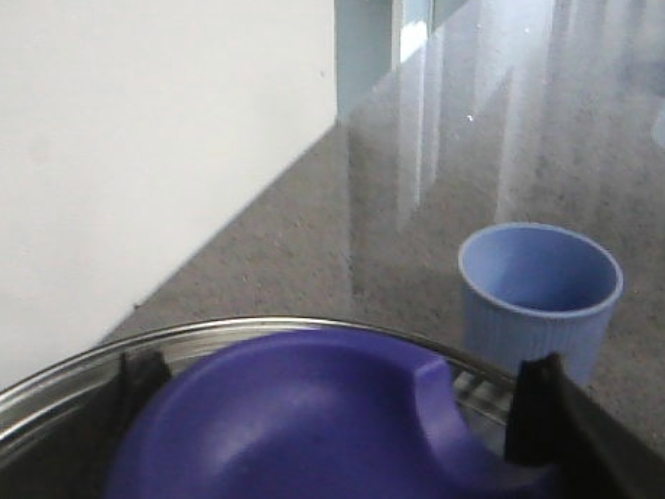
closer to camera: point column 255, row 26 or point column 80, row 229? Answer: Point column 80, row 229
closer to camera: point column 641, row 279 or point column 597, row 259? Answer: Point column 597, row 259
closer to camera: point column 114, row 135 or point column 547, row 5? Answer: Point column 114, row 135
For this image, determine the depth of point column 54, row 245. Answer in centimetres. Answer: 42.9 cm
